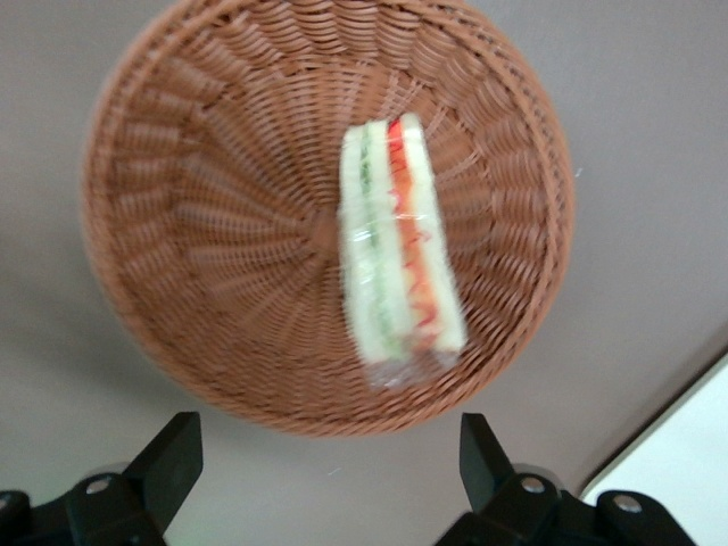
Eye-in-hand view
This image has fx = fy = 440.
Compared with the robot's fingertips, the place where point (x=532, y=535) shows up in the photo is lower.
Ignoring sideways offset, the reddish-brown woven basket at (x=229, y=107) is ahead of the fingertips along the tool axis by 13.9cm.
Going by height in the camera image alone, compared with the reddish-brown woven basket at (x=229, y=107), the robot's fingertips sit lower.
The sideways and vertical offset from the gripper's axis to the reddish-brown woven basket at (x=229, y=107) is 7.4cm left and 14.0cm up.
